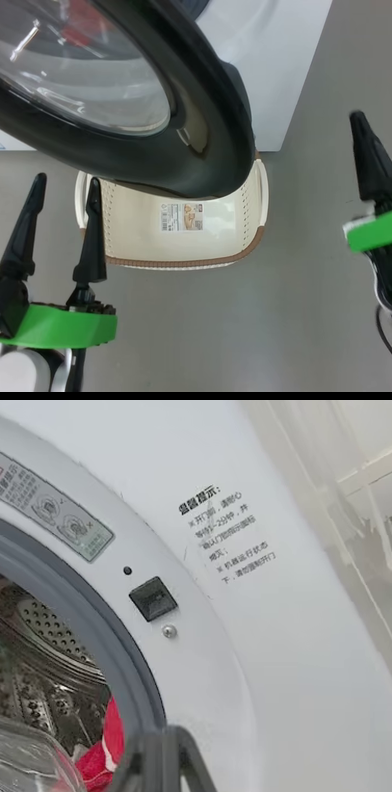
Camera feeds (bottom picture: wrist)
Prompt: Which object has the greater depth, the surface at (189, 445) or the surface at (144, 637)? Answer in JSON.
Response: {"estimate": "surface at (144, 637)"}

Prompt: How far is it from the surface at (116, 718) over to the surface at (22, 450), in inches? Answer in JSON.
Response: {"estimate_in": 9.1}

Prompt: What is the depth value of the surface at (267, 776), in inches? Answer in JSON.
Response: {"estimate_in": 12.8}

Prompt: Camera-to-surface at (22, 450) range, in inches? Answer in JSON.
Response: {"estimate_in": 11.0}

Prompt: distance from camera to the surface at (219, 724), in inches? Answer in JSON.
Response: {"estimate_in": 13.2}

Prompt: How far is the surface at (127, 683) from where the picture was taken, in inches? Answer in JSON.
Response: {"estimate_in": 13.1}

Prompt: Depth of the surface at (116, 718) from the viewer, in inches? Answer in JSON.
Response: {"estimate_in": 16.7}

